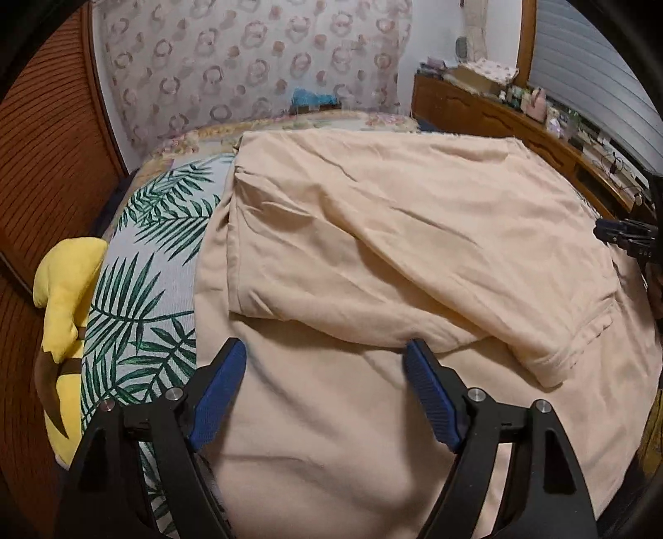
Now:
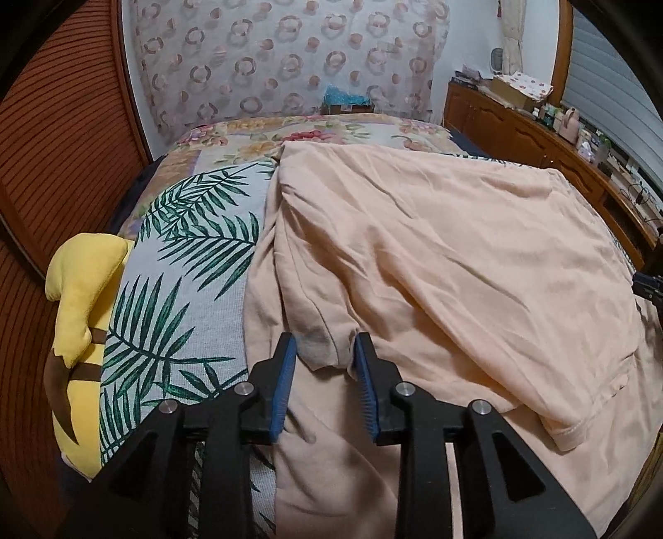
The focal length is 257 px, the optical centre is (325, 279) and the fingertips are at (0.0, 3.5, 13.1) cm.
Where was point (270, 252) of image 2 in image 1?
[226, 223]
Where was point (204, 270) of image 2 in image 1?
[173, 244]
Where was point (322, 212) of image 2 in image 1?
[270, 183]
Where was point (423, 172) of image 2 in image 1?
[372, 146]
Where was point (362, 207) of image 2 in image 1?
[310, 176]
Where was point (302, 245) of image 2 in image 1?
[248, 211]
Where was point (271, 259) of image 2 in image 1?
[226, 228]
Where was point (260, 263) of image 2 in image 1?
[216, 233]
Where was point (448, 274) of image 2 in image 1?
[394, 221]
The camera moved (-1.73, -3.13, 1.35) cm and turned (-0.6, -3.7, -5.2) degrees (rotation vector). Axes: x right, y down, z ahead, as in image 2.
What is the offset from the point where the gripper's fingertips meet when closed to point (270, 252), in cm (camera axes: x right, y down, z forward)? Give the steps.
In image 1: (226, 223)
Lens distortion: too large to triangulate
Estimated depth: about 15.2 cm
Right of the camera = (x - centre x) * depth / focal length = (270 - 325) * 15.2 / 257 = -3.3 cm
Down from the camera = (y - centre y) * depth / focal length = (252 - 279) * 15.2 / 257 = -1.6 cm
From the fingertips = (right, down, depth) - fingertips = (-3.3, -1.6, 15.2) - (0.0, 3.5, 13.1) = (-3.3, -5.1, 2.1) cm
Would closing now pinch that exact spot? no
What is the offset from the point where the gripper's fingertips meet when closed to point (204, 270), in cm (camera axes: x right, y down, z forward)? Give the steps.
In image 1: (173, 244)
Lens distortion: too large to triangulate
Estimated depth: about 15.8 cm
Right of the camera: about -8.1 cm
Down from the camera: about -0.7 cm
From the fingertips = (right, down, depth) - fingertips = (-8.1, -0.7, 15.8) - (0.0, 3.5, 13.1) = (-8.1, -4.2, 2.7) cm
Would closing now pinch that exact spot? no
